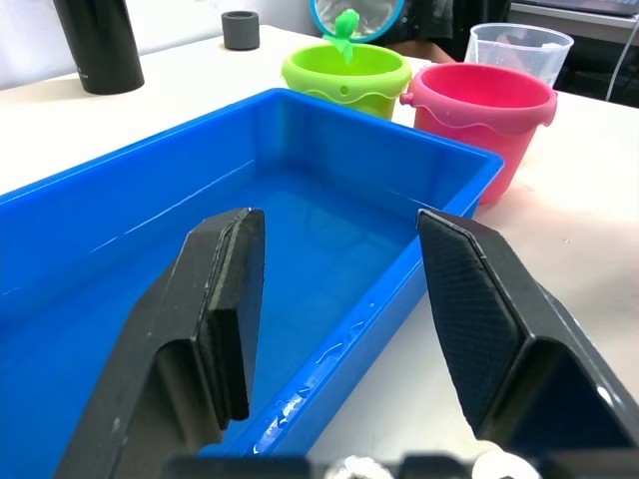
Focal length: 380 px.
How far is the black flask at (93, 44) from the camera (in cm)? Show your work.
Physical span ≈ 8.1 cm
Endpoints: (71, 51), (133, 34)
Span in pixels = √((133 - 71)² + (51 - 34)²) = 64 px
Distance from the camera = focal length · physical span / span in pixels = 380 · 8.1 / 64 = 48.1 cm
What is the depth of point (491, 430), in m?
0.06
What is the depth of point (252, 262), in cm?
7.2
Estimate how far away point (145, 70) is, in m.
0.61
